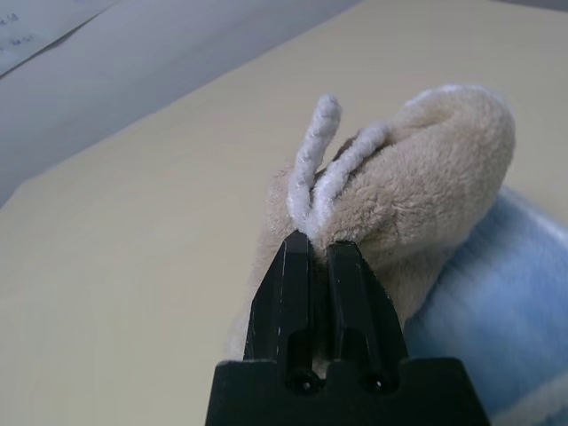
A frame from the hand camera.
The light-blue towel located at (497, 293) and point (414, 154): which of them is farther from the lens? light-blue towel located at (497, 293)
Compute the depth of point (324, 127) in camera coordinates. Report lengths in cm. 13.4
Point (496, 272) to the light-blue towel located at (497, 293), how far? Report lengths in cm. 1.2
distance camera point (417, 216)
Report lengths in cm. 12.2
